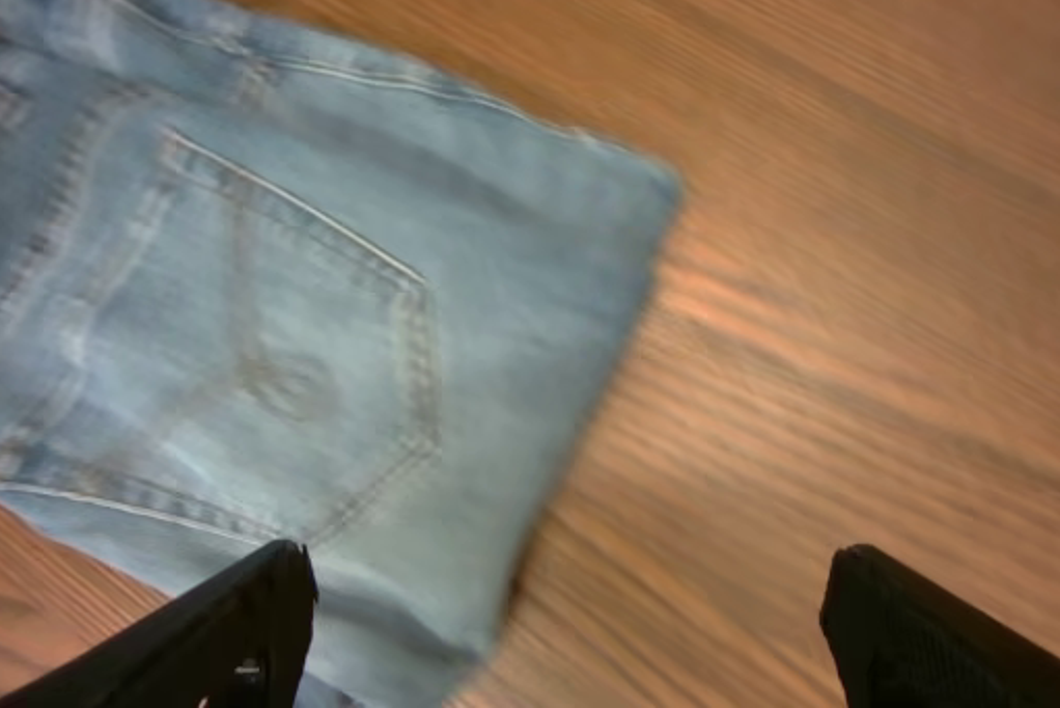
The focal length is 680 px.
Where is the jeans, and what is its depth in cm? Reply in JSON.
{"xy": [281, 270], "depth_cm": 24.4}
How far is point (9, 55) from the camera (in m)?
0.259
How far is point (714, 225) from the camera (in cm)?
28.3
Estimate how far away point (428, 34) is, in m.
0.303
